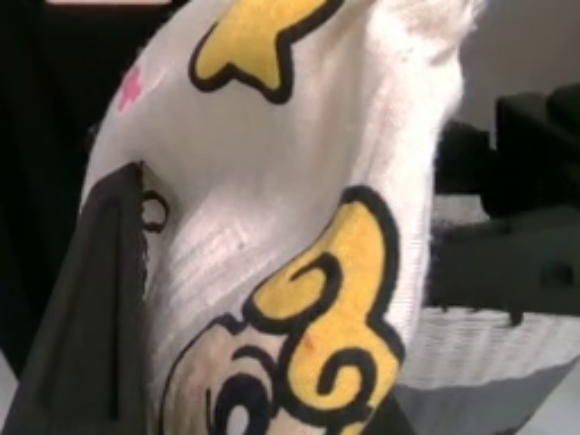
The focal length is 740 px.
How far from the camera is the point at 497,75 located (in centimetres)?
178.3

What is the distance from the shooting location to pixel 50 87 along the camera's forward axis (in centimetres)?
62.1

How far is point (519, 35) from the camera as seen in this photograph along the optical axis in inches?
67.32

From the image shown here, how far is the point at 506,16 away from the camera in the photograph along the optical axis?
1.688m

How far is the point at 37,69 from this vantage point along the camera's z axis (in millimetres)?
605

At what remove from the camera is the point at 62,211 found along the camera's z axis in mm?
715
